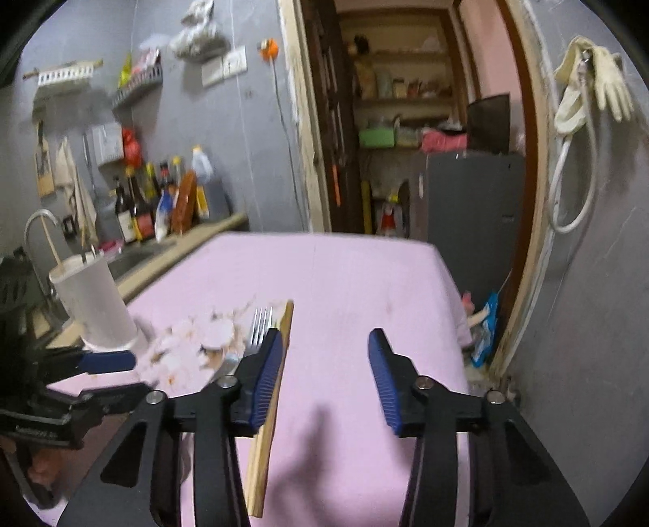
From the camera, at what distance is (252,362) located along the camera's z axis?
88mm

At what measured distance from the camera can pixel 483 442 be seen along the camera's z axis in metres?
0.05

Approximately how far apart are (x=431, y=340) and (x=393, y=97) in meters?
1.85

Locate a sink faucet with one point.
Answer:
[28,230]

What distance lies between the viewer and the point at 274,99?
568 mm

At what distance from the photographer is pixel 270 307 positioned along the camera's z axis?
29.3 centimetres

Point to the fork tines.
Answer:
(260, 328)

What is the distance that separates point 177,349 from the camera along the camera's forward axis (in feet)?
0.78

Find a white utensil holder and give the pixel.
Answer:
(95, 300)

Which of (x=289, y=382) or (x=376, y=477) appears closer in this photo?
(x=376, y=477)

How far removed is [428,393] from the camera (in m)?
0.07

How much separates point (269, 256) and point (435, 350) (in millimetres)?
307

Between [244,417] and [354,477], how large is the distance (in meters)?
0.11

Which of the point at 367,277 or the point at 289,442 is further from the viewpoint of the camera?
the point at 367,277

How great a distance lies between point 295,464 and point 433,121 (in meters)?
1.97

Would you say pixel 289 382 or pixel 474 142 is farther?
pixel 474 142

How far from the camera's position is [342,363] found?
0.682 feet

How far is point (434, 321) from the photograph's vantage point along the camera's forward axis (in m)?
0.23

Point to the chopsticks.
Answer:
[272, 405]

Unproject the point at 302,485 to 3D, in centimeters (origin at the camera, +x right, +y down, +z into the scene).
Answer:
(-1.2, 13.7, 11.5)

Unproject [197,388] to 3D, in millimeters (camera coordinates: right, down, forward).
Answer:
(-116, 110, 193)
